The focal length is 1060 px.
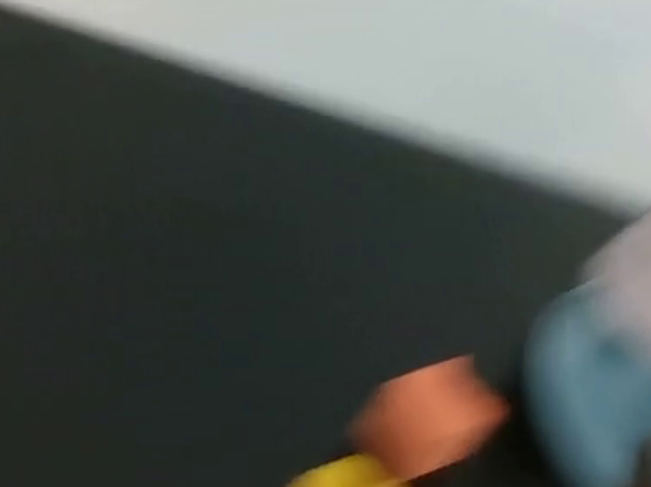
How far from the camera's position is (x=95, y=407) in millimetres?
483

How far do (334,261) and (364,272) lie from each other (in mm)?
20

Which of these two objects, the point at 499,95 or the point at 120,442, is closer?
the point at 120,442

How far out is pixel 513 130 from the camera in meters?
0.714

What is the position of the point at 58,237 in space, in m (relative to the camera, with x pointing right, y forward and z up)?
(-0.132, 0.541, 0.003)

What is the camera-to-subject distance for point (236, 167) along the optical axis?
0.643 meters

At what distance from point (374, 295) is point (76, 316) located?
0.606 ft

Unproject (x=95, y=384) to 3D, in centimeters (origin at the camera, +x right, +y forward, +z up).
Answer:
(-10.3, 49.1, -6.4)

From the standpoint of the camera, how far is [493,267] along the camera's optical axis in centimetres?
70.9

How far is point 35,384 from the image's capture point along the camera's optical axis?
47.7 centimetres

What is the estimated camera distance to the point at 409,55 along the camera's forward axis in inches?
26.48

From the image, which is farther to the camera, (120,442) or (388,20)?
(388,20)

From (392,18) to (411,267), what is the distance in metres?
0.155

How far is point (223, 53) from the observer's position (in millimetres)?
667

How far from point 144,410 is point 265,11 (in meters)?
0.271

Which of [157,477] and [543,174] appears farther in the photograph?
[543,174]

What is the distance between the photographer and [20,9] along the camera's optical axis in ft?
2.118

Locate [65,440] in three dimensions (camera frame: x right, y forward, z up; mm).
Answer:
(-110, 465, -84)

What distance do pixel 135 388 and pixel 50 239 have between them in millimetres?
92

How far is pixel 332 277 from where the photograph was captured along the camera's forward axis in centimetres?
61.8

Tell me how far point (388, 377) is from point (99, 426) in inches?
6.73
